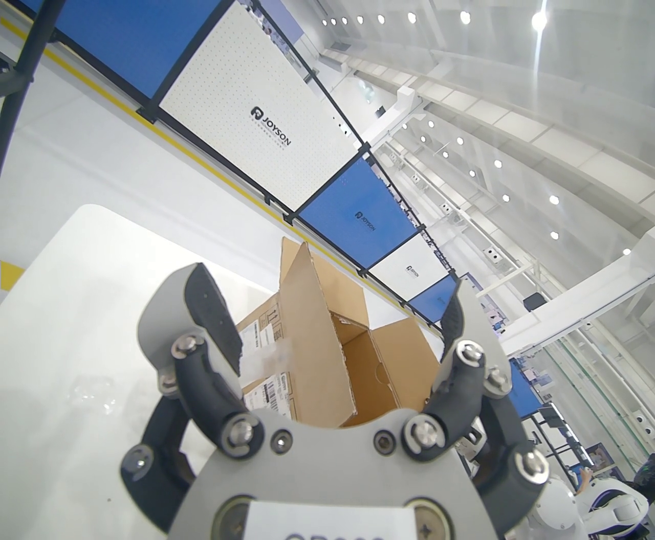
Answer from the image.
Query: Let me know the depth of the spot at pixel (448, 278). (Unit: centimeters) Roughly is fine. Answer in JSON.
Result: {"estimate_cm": 446}
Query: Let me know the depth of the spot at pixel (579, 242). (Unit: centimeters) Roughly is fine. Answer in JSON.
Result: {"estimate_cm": 599}
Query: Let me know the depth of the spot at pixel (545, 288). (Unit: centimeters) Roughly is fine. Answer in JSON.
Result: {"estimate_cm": 668}
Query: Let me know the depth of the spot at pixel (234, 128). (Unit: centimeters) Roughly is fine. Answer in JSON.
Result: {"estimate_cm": 207}
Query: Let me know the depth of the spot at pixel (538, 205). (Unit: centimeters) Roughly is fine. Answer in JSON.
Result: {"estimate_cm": 645}
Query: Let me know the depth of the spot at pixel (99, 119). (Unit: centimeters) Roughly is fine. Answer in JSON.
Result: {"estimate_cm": 142}
